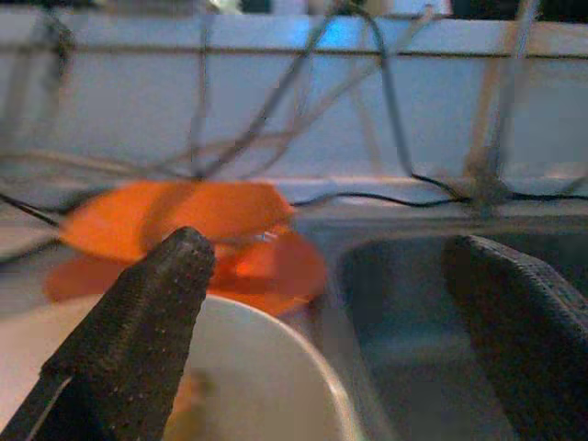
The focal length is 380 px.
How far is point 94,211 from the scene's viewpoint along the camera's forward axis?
0.32m

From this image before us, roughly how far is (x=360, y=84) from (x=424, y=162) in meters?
0.13

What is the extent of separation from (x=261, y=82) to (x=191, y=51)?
0.273ft

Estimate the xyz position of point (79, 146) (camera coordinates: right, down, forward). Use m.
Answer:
(-0.261, -0.088, 0.443)

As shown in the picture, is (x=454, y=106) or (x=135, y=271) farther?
(x=454, y=106)

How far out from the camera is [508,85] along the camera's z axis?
16.82 inches

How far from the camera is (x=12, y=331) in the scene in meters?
0.16

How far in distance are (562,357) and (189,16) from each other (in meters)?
0.44

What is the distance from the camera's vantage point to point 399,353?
45.9 cm

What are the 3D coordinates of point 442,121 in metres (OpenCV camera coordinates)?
(0.179, -0.122, 0.457)

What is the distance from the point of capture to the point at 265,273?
0.33 m

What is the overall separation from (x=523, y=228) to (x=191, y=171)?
0.41 metres

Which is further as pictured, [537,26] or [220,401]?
[537,26]

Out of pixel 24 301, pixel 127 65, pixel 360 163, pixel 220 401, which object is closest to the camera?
pixel 220 401

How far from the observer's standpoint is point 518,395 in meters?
0.07

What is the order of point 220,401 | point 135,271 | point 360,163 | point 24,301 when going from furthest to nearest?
point 360,163 → point 24,301 → point 220,401 → point 135,271

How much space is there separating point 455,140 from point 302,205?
0.21 meters

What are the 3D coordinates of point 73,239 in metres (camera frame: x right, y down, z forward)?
(-0.163, 0.014, 0.268)

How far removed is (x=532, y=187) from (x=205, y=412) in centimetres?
54.5

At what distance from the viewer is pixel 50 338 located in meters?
0.16

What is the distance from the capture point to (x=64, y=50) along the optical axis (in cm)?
40.2

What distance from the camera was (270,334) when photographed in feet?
0.53

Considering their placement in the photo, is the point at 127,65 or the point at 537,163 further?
the point at 537,163
